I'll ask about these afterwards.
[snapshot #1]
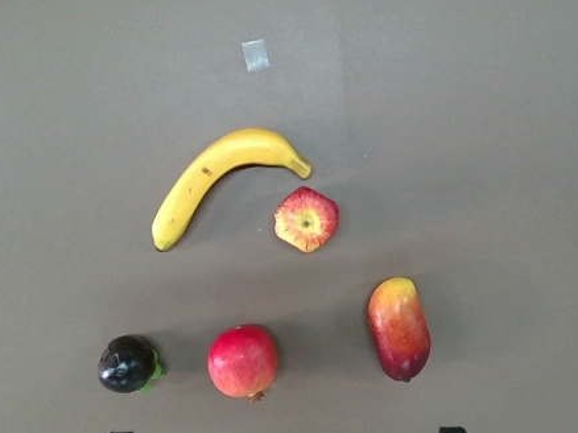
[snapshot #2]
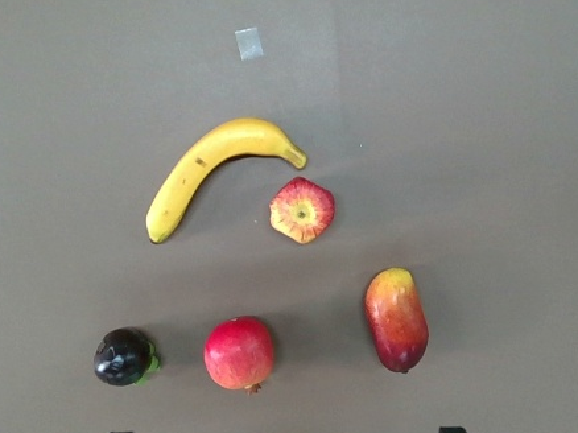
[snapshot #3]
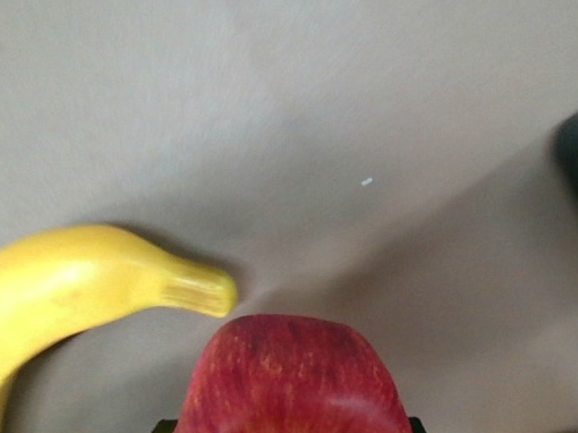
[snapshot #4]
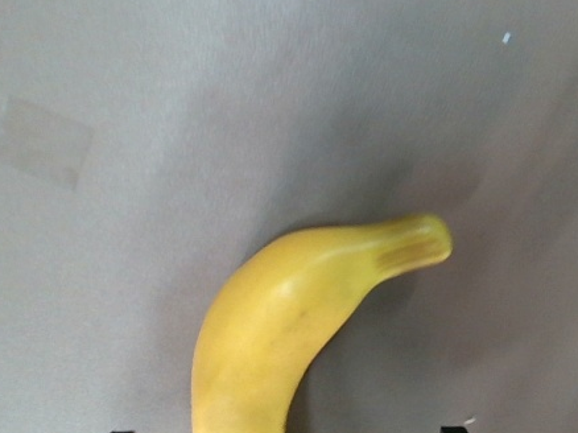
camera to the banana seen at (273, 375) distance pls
157 millimeters

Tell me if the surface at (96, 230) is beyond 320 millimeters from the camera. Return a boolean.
False

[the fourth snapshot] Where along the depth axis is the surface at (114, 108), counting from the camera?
179 millimeters

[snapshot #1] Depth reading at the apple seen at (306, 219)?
527 millimeters

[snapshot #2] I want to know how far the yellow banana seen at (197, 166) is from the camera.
540 millimeters

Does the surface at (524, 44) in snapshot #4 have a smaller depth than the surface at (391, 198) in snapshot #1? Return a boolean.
True

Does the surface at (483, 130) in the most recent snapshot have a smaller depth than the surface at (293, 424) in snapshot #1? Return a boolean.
True

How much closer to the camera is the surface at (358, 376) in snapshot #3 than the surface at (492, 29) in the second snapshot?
427 millimeters

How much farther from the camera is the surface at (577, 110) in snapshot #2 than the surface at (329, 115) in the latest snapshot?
385 millimeters

